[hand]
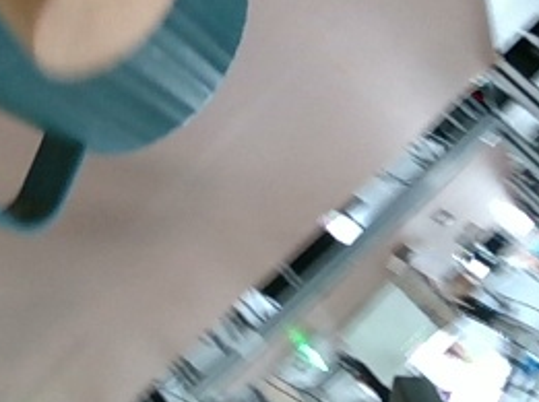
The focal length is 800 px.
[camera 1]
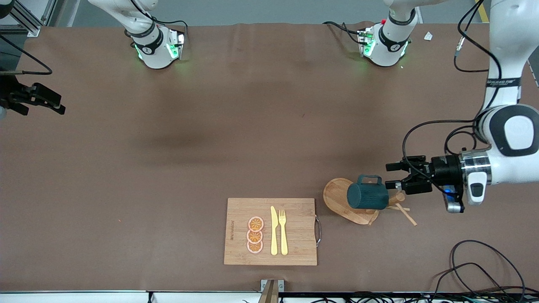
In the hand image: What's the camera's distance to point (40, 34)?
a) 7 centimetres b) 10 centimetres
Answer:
b) 10 centimetres
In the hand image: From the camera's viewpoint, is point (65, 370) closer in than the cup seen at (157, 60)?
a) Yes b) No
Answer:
b) No
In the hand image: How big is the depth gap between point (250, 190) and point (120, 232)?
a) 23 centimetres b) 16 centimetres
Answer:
a) 23 centimetres
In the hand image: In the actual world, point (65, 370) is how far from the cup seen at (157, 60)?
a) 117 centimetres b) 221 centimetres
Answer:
a) 117 centimetres
